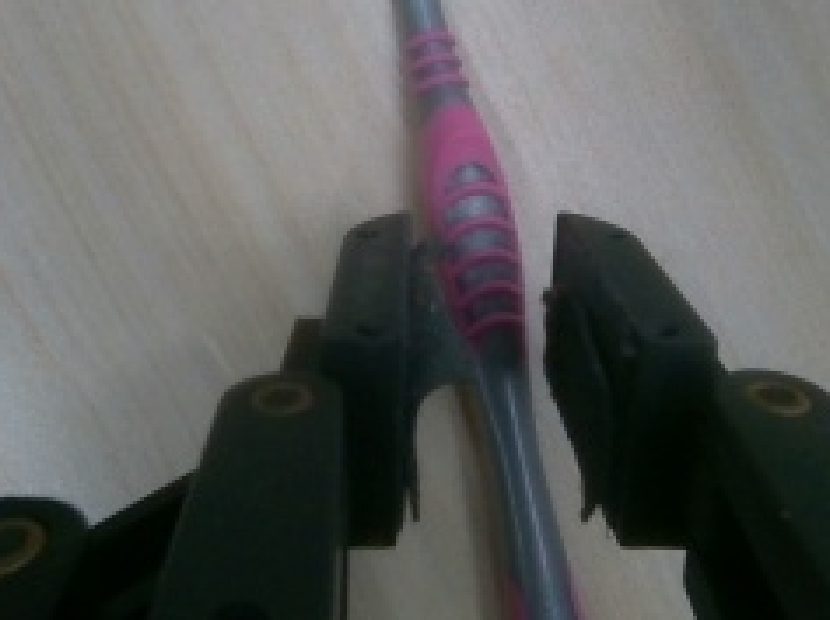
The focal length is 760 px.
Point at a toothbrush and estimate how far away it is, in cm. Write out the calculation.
Pixel: (467, 197)
Opposite edges: (431, 229), (510, 213)
Size in pixels = √((510 − 431)² + (229 − 213)²) = 81 px
Actual size ≈ 1.0 cm
Distance = focal length × actual size / size in pixels = 760 × 1.0 / 81 = 9.4 cm
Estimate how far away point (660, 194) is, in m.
0.128
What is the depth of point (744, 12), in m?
0.129
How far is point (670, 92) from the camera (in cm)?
12.8
